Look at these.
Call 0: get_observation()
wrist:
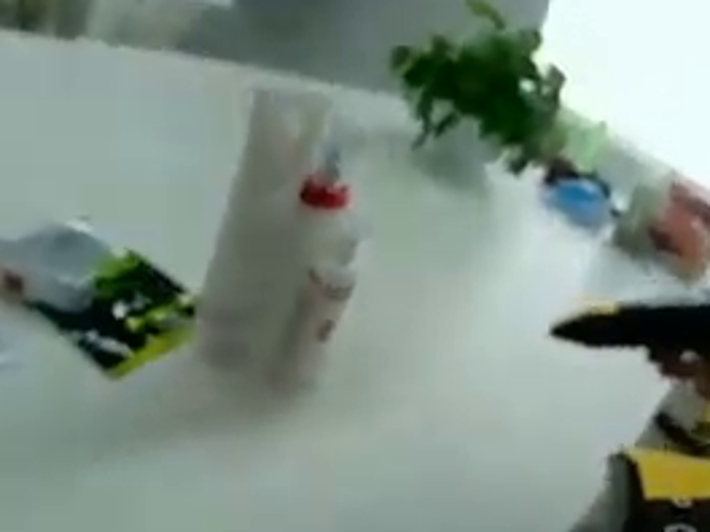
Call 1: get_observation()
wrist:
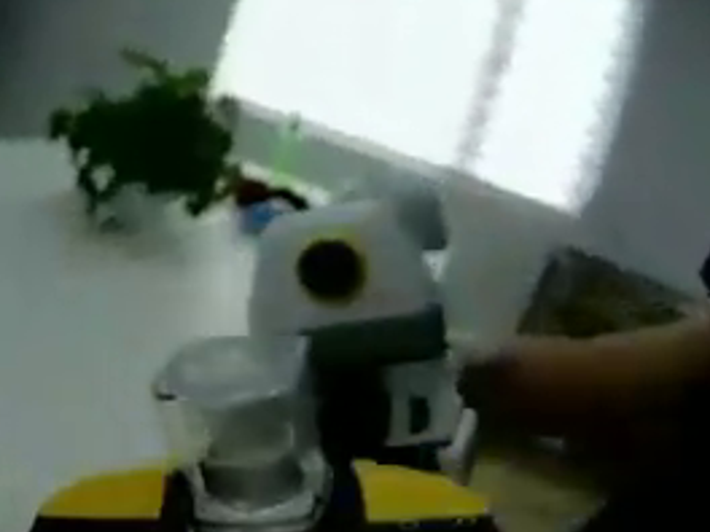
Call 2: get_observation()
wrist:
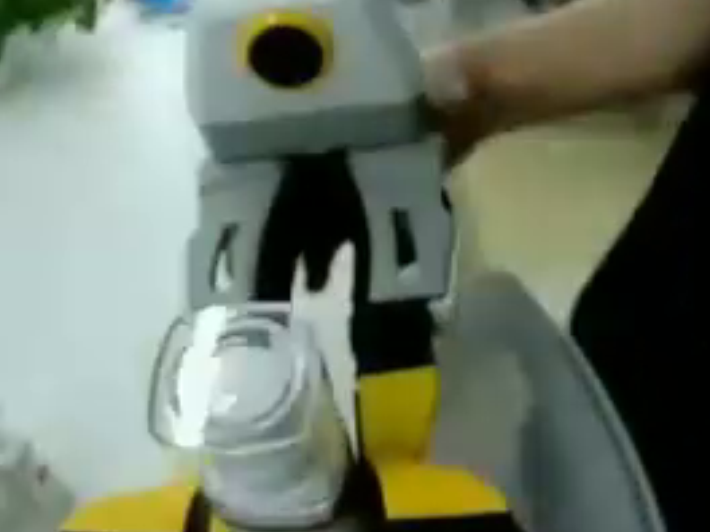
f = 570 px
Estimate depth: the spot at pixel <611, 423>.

266 mm

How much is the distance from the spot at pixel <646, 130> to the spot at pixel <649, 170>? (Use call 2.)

334 mm

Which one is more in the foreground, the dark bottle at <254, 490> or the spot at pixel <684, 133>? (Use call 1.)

the dark bottle at <254, 490>

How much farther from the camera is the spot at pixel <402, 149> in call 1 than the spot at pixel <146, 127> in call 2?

1692 mm

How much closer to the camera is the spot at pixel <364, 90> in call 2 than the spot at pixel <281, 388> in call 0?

230 mm

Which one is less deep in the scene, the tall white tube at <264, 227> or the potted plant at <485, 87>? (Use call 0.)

the tall white tube

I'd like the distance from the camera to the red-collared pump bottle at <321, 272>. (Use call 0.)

372 mm

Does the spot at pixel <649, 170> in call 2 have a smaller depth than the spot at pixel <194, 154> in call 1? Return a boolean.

false

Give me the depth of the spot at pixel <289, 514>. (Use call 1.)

101 mm

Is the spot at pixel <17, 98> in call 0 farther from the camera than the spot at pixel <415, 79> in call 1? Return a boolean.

false

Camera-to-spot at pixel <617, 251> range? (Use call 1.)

2346 mm

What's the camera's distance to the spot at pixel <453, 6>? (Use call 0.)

2698 mm

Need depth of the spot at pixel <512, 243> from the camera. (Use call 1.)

2437 mm

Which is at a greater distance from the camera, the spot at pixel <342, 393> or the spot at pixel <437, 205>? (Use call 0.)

the spot at pixel <437, 205>

